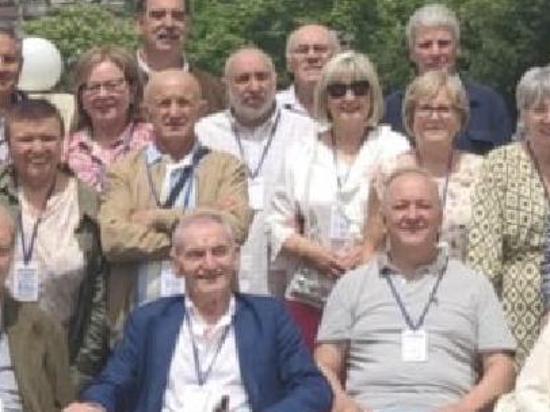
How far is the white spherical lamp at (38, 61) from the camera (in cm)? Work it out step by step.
Edge pixels: (40, 36), (40, 93)
True size ≈ 30.6 cm
Size in pixels = 93 - 36 = 57 px
Focal length ≈ 1880 px
Distance = focal length · true size / size in pixels = 1880 · 30.6 / 57 = 1009.3 cm
